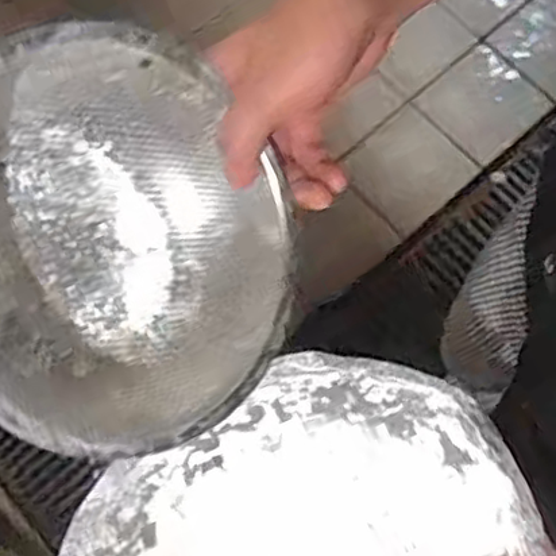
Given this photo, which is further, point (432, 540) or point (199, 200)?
point (432, 540)

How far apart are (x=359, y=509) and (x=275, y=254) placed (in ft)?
0.649

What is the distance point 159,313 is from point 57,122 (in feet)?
0.370

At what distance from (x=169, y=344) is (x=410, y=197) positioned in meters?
1.339

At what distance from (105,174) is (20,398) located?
125mm

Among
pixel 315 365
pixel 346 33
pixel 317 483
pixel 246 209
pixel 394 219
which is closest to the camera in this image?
pixel 346 33

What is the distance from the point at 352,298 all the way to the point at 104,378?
1.151 m

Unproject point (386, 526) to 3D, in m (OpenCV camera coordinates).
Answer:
(0.071, 0.161, 0.535)

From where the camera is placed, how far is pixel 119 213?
0.456 m

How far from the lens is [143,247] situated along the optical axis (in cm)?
46.3

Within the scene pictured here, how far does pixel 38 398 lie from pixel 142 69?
168mm

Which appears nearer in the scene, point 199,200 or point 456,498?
point 199,200

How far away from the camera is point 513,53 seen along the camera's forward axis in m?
1.678

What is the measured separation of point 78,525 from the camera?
1.582 feet

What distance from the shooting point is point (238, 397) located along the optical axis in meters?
0.415

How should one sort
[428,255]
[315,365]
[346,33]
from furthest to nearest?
1. [428,255]
2. [315,365]
3. [346,33]

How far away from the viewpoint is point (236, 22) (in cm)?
197.6

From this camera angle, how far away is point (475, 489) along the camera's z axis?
0.518 meters

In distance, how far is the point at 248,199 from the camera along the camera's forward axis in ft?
1.469

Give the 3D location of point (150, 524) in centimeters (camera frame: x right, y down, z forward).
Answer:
(-8.0, 15.6, 53.5)

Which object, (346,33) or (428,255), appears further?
(428,255)

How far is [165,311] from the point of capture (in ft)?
1.521

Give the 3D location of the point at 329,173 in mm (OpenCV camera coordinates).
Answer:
(29, -56, 452)
